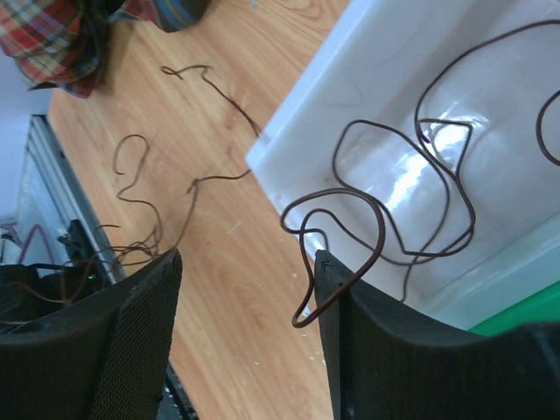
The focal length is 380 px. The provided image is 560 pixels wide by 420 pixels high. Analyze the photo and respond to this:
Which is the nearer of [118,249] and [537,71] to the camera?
[537,71]

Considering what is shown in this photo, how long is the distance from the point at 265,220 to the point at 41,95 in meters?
0.512

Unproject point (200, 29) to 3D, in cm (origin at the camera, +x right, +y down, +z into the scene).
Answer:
(-6.7, -15.4, 31.5)

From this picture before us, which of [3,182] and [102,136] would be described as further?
[3,182]

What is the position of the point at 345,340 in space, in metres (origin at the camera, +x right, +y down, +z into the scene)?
(0.016, 0.033, 0.095)

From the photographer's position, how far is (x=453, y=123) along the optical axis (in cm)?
19.9

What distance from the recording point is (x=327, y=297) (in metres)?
0.120

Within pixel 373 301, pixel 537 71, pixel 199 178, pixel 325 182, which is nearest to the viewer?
pixel 373 301

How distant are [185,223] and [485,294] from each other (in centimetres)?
29.3

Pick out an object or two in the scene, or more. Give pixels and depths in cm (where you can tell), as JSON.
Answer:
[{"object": "white bin", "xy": [369, 61], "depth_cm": 16.8}, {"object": "separate brown cable", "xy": [430, 175]}]

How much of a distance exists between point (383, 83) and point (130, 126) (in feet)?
1.027

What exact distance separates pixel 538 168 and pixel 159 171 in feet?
1.064

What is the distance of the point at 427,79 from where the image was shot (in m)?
0.202

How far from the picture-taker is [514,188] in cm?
18.6

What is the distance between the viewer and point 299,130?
181mm

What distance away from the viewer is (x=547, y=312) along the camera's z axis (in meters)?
0.122

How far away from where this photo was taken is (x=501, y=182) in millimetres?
189

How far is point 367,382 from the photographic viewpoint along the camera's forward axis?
0.076 metres
